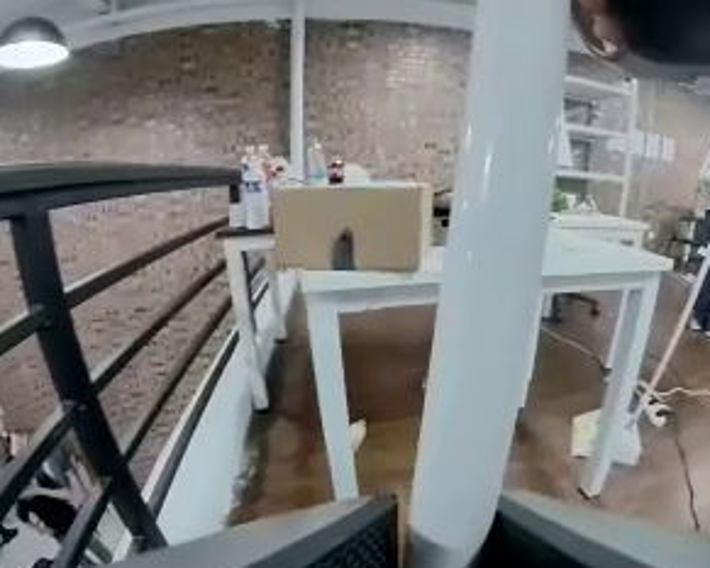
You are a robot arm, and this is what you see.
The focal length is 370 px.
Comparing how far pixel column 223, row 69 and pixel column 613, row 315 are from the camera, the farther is pixel column 223, row 69.
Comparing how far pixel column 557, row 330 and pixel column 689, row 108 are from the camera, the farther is pixel column 689, row 108.
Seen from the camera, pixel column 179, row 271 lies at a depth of 3.54 metres.
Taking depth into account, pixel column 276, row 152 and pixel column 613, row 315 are 3.13 metres apart.
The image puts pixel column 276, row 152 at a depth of 3.34 metres.
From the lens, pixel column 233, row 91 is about 3.17 metres away.
